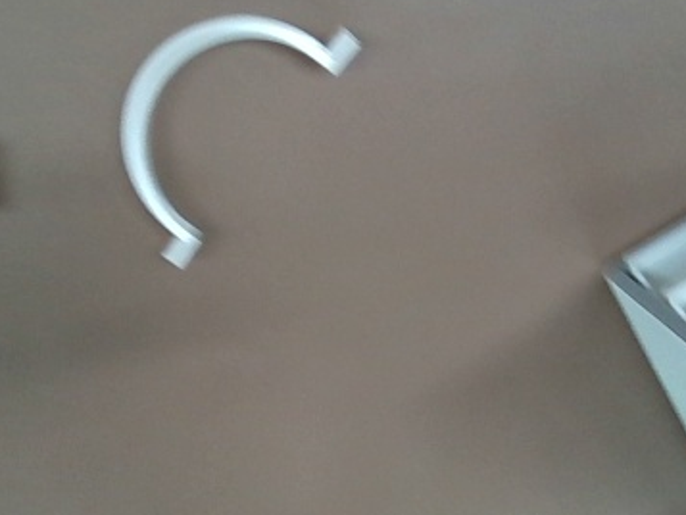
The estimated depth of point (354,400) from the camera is 597 mm.
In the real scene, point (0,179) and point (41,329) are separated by 113 mm, point to point.
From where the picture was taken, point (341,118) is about 523 mm away.
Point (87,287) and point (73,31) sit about 178 mm from each other.
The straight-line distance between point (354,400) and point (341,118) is 225 mm.
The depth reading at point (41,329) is 550 mm.
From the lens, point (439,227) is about 557 mm away.
